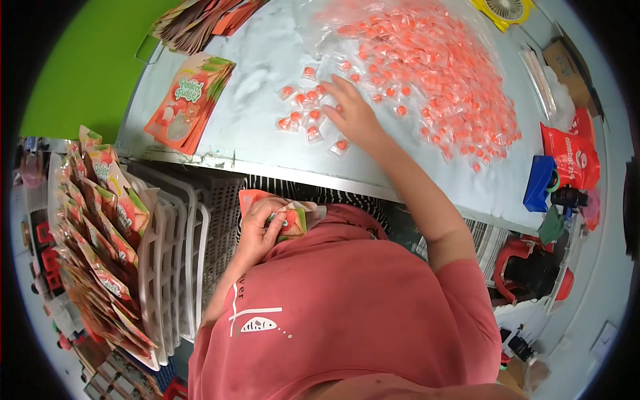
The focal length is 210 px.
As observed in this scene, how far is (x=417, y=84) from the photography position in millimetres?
377

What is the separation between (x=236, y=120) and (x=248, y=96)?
0.199ft

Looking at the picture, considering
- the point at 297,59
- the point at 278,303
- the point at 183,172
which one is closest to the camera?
the point at 278,303

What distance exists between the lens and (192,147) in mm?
386

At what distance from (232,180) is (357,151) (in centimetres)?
61.0

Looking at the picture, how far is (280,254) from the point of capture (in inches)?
13.22

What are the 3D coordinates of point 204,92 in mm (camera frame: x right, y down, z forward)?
(-283, -271, 361)

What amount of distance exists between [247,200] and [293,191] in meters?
0.139

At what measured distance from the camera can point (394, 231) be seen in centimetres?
113.7

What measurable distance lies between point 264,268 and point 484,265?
849 millimetres

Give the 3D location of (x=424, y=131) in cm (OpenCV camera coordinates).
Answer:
(22.5, -17.6, 40.2)

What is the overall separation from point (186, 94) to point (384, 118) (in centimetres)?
48.8

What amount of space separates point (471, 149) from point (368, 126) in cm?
30.5

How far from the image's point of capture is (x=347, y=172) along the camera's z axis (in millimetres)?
419

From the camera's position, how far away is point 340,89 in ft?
1.087

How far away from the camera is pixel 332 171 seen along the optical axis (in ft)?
1.375

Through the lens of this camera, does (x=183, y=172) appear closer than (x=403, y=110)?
No

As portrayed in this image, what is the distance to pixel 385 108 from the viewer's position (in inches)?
15.89

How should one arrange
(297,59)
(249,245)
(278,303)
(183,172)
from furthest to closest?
(183,172), (297,59), (249,245), (278,303)

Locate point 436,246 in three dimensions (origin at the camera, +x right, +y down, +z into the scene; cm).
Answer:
(20.3, 6.9, 33.2)

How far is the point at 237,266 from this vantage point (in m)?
0.342

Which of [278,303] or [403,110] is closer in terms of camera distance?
[278,303]

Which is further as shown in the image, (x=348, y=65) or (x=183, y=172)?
(x=183, y=172)
